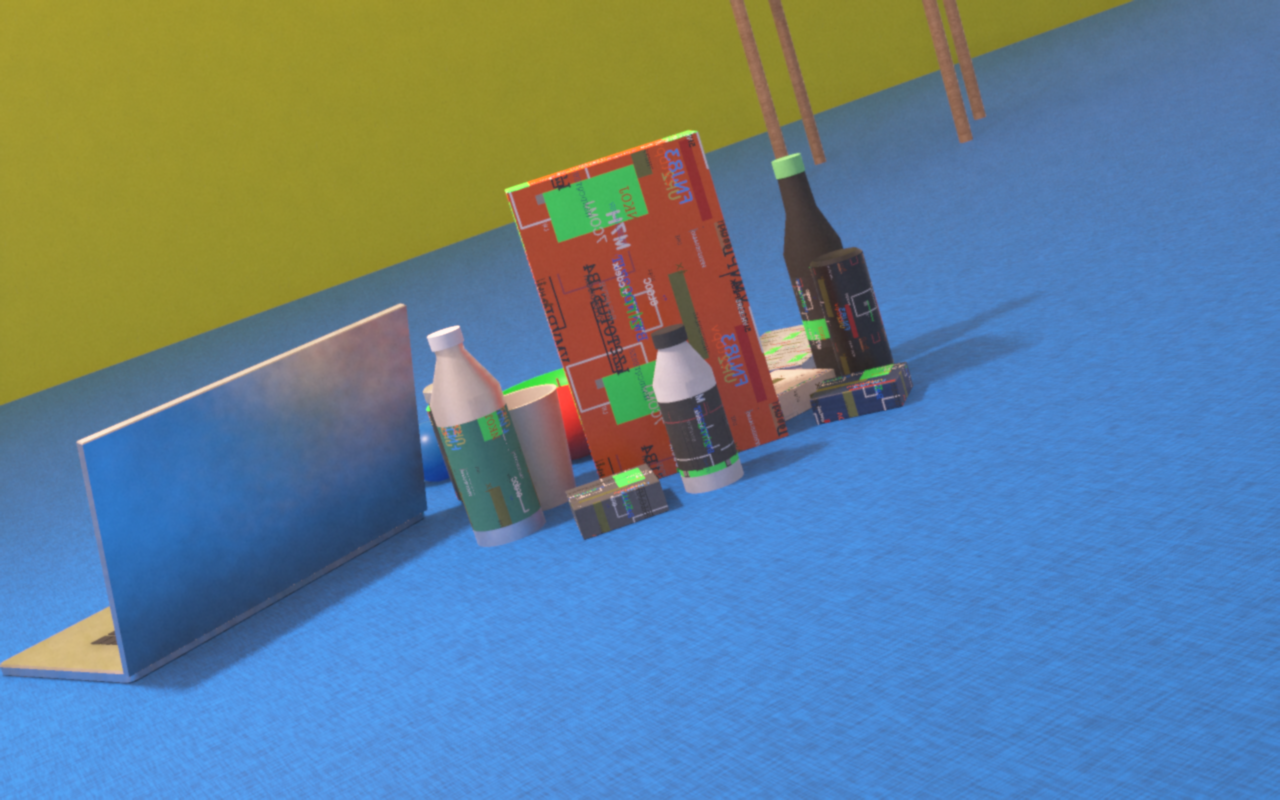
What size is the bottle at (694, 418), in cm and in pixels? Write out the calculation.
Real size: about 14.5 cm
Edge pixels: (666, 327), (716, 488)
Size in the image = sqrt((716 - 666)^2 + (488 - 327)^2) = 169 px
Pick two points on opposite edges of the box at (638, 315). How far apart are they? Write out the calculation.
Real size: about 17.8 cm
Edge pixels: (555, 342), (742, 282)
Size in the image = sqrt((742 - 555)^2 + (342 - 282)^2) = 196 px
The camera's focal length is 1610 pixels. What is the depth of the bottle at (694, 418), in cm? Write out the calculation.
Depth = focal length * real size / size in the image = 1610 * 14.5 / 169 = 138.1 cm
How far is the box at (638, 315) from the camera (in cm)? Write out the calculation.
Depth = focal length * real size / size in the image = 1610 * 17.8 / 196 = 146.2 cm
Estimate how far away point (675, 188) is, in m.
1.439
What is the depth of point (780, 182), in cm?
160.2
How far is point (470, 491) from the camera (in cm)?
142.9
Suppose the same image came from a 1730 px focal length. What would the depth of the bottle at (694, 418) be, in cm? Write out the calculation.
Depth = focal length * real size / size in the image = 1730 * 14.5 / 169 = 148.4 cm
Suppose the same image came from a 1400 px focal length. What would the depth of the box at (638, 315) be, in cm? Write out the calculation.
Depth = focal length * real size / size in the image = 1400 * 17.8 / 196 = 127.1 cm
